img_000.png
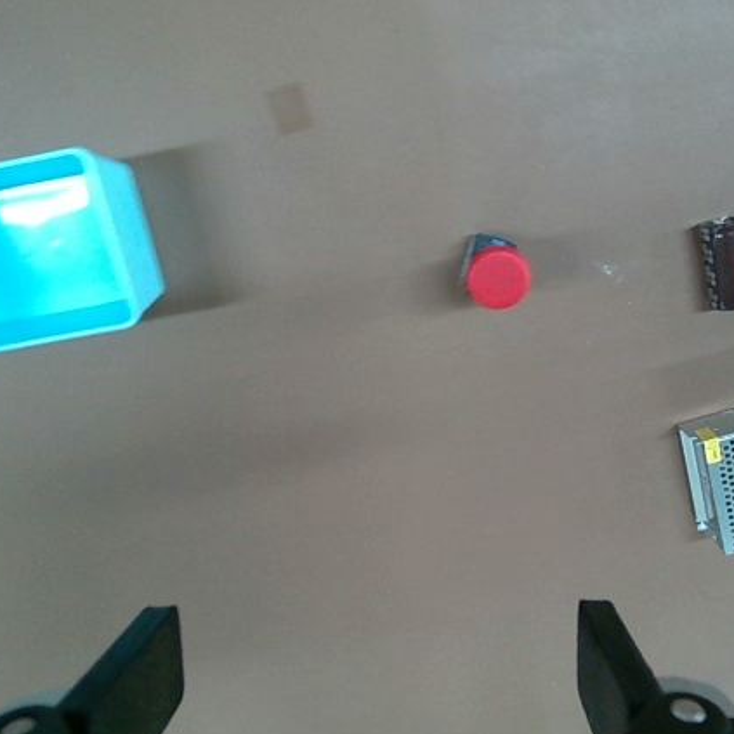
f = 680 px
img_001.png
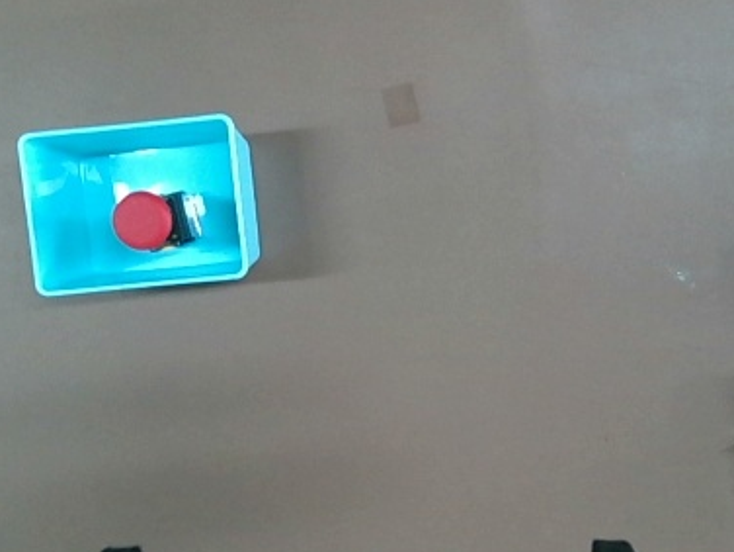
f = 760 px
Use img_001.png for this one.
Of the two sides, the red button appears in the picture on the left.
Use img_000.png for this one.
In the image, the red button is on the right.
